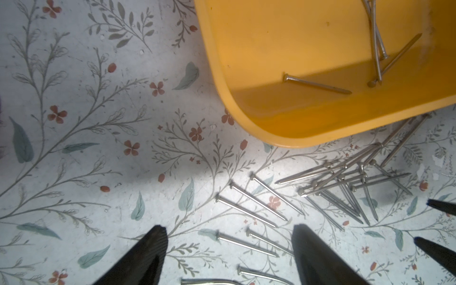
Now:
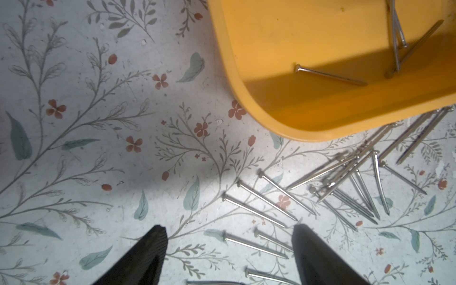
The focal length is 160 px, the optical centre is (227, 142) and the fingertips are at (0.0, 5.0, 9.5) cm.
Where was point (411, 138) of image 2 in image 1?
[393, 143]
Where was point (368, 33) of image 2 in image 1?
[352, 46]
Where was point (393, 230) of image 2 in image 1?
[378, 229]
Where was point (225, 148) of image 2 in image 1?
[219, 152]
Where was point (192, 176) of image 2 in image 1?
[187, 178]
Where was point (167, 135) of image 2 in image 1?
[163, 139]
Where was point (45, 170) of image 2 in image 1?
[46, 173]
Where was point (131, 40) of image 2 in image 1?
[129, 50]
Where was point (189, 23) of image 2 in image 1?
[185, 34]
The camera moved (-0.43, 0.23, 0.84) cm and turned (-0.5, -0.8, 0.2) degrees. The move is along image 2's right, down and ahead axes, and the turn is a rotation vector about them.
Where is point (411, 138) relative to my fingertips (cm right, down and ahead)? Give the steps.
Same point in image 1: (393, 143)
Lens distortion: small
With the camera's turn undone = (393, 143) rotated by (0.5, 0.8, -0.2) degrees = (398, 141)
Shift in x = 398 - 411 = -13 px
Pixels from centre = 398 - 227 = 171 px
Depth = (focal length * move right - pixels from centre * move ahead) / shift = (160 * (-0.43) - 171 * 0.84) / (-13) = (-68.8 - 143.64) / (-13) = -212.44 / (-13) = 16.3 cm
Right of the camera = (x - centre x) * depth / focal length = (411 - 227) * 16.3 / 160 = 18.7 cm
Down from the camera = (y - centre y) * depth / focal length = (138 - 142) * 16.3 / 160 = -0.4 cm
From the fingertips = (right, down, depth) - fingertips = (18.7, -0.4, 16.3) - (0.0, 5.0, 9.5) = (18.7, -5.4, 6.8) cm
Between the fingers? no
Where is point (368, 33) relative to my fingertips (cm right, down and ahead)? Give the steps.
Same point in image 1: (352, 46)
Lens distortion: small
With the camera's turn undone = (352, 46) rotated by (0.5, 0.8, -0.2) degrees = (356, 43)
Shift in x = 356 - 368 = -12 px
Pixels from centre = 356 - 227 = 129 px
Depth = (focal length * move right - pixels from centre * move ahead) / shift = (160 * (-0.43) - 129 * 0.84) / (-12) = (-68.8 - 108.36) / (-12) = -177.16 / (-12) = 14.8 cm
Right of the camera ~ 13.1 cm
Down from the camera ~ -9.5 cm
From the fingertips = (right, down, depth) - fingertips = (13.1, -9.5, 14.8) - (0.0, 5.0, 9.5) = (13.1, -14.5, 5.3) cm
Between the fingers? no
